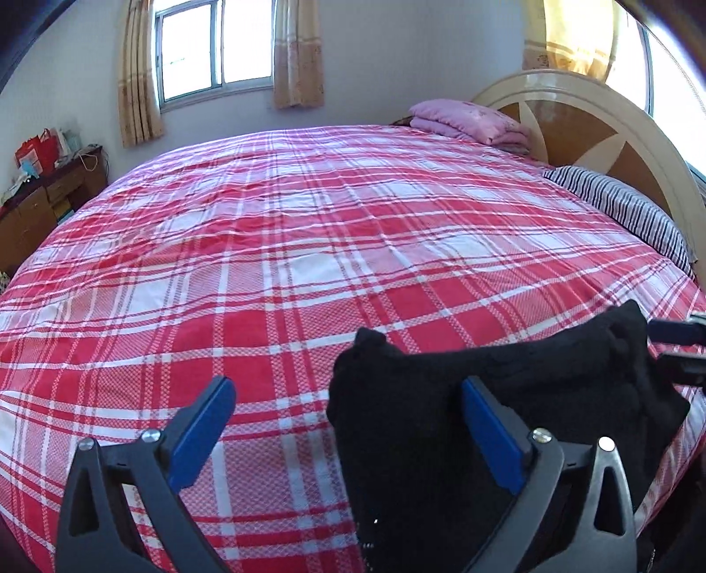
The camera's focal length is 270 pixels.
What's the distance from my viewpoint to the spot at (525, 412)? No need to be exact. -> approx. 107 mm
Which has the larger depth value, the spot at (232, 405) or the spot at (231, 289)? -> the spot at (231, 289)
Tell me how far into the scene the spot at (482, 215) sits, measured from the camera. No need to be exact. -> approx. 340 mm
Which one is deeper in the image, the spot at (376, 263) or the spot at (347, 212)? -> the spot at (347, 212)
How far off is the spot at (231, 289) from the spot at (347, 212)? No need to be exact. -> approx. 182 mm
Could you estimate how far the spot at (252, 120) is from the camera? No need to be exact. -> approx. 1668 mm
